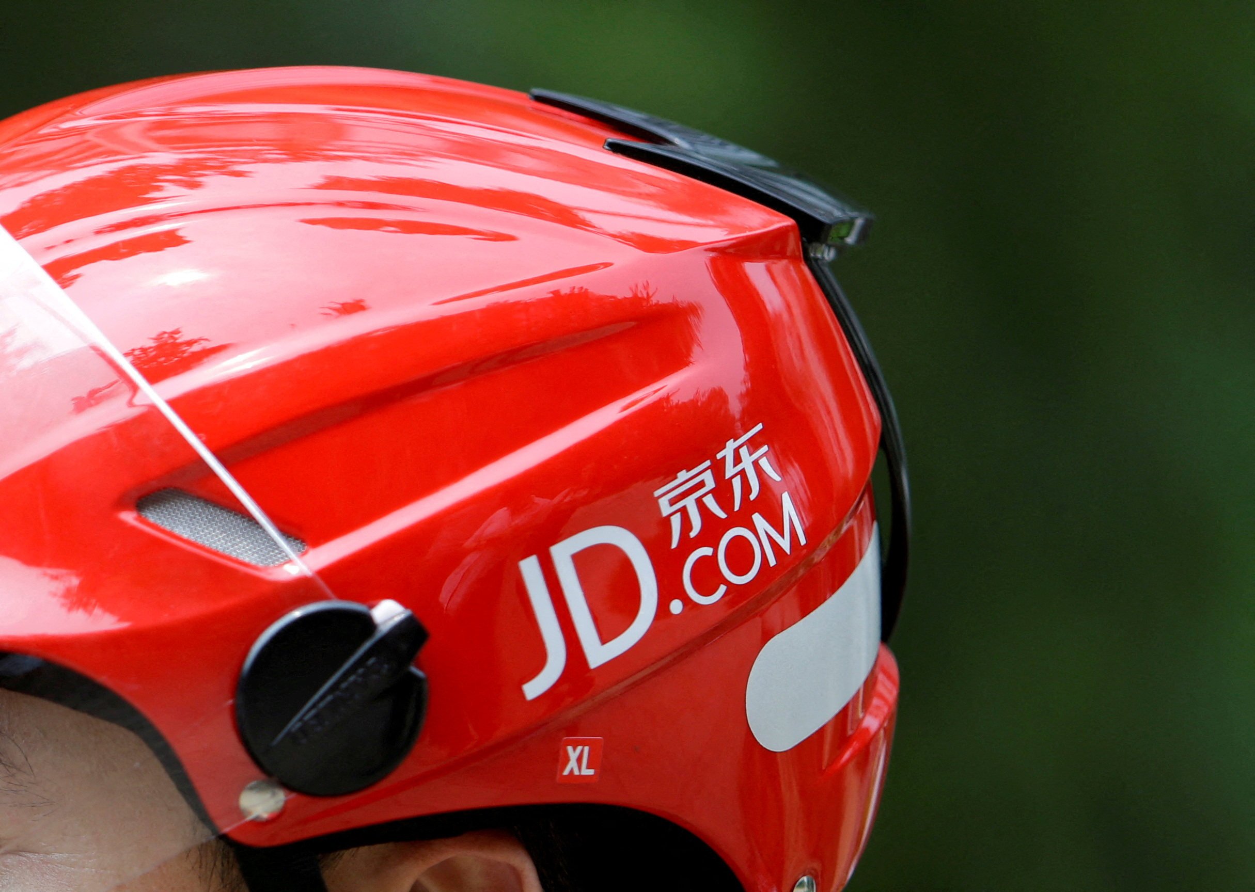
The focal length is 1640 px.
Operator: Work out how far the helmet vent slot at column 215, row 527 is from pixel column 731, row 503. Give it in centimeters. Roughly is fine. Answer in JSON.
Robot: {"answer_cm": 13}
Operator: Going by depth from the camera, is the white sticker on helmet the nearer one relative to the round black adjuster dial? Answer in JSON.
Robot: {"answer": false}
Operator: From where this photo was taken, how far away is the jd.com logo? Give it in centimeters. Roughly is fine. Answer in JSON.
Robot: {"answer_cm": 41}
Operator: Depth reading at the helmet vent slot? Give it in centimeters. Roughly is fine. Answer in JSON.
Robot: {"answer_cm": 37}
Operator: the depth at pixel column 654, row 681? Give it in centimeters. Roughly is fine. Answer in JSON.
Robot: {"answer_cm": 41}
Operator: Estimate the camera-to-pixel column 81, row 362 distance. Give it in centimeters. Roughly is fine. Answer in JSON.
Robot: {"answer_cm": 37}
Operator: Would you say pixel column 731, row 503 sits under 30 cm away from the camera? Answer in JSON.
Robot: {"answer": false}
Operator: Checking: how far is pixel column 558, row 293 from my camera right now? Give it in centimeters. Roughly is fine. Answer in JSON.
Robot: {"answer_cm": 40}
